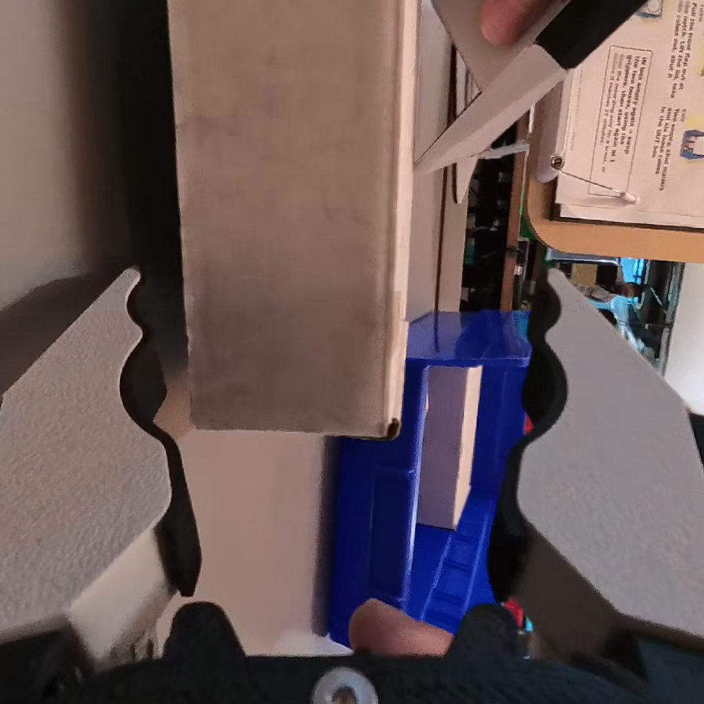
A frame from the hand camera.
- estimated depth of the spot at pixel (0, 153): 111 millimeters.
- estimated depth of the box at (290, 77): 117 millimeters.
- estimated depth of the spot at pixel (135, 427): 83 millimeters.
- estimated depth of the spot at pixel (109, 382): 91 millimeters.
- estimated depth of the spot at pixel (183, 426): 188 millimeters.
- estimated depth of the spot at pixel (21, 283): 121 millimeters.
